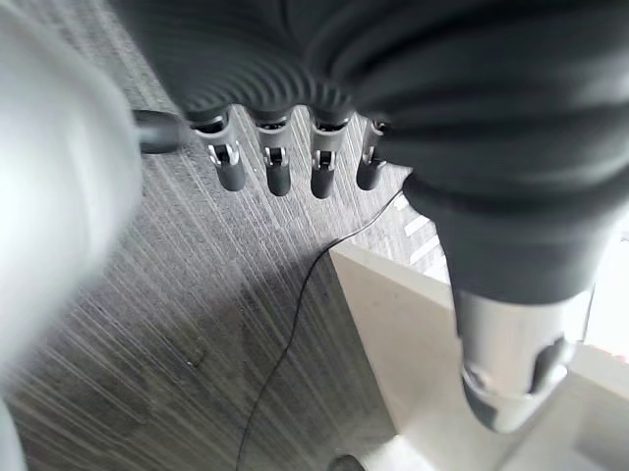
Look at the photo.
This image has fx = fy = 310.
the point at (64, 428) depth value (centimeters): 65.2
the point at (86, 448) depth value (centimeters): 69.5
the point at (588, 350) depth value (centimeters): 42.5
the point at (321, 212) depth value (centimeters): 81.9
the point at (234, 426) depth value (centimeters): 90.9
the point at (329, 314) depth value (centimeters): 96.7
